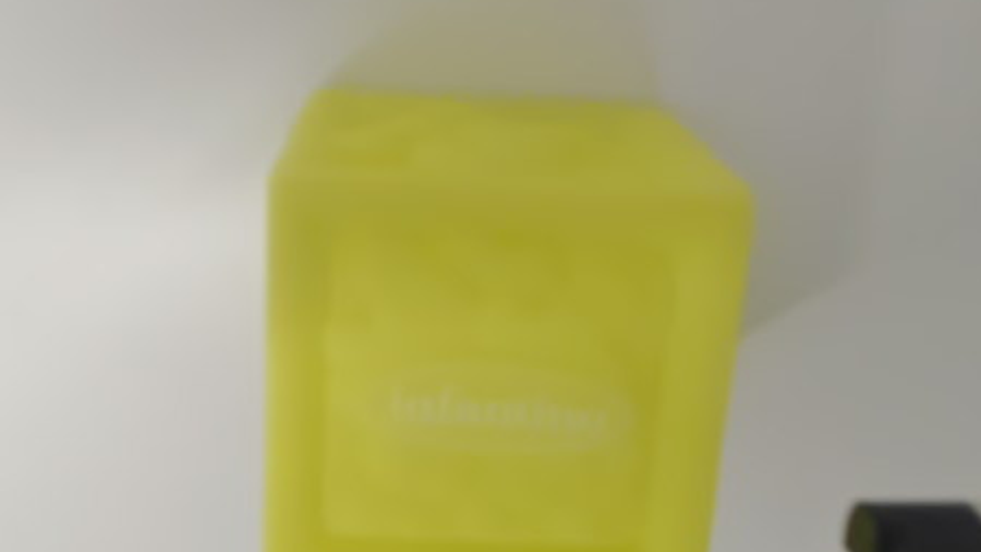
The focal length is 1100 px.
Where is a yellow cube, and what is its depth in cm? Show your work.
Pixel: (511, 273)
Endpoints: (269, 344), (731, 364)
Size in the image = √((731 − 269)² + (364 − 344)²) = 462 px
Physical size ≈ 5.0 cm
Depth = focal length × physical size / size in the image = 1100 × 5.0 / 462 = 11.9 cm
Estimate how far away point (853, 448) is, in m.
0.183
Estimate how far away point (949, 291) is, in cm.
17.5
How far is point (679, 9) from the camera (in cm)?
16.2
